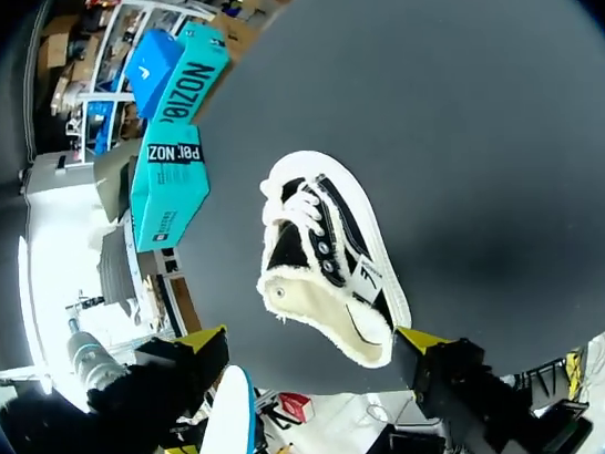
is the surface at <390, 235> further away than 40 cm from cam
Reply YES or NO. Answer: NO
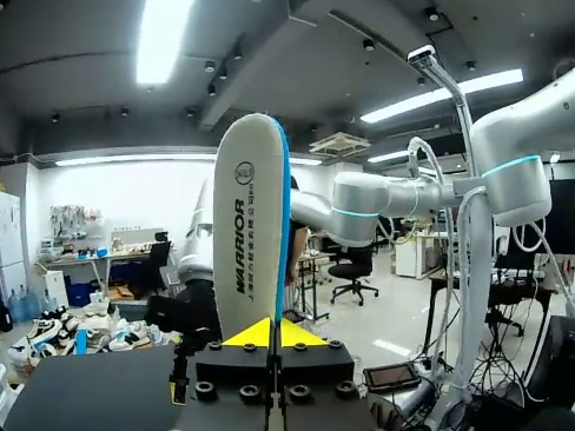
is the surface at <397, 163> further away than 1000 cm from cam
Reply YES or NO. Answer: NO
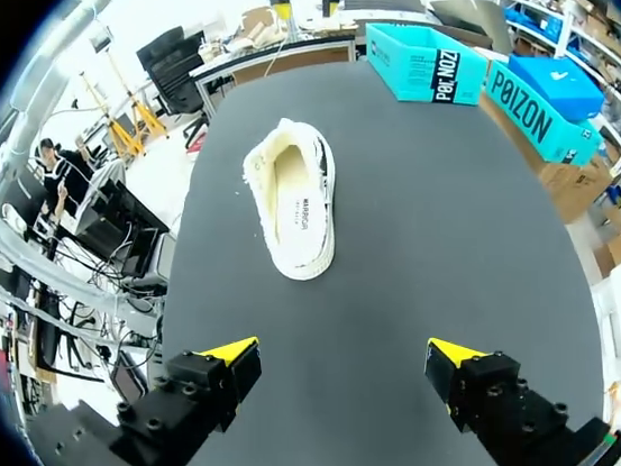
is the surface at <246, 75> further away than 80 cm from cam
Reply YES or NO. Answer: YES
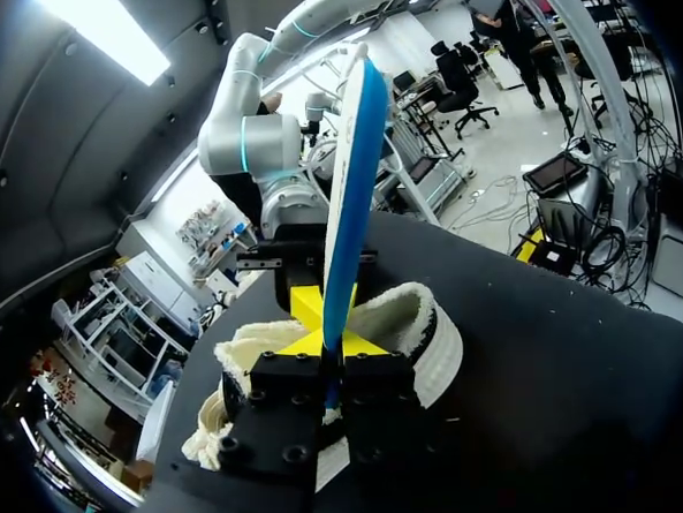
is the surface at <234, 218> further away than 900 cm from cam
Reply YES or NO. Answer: NO
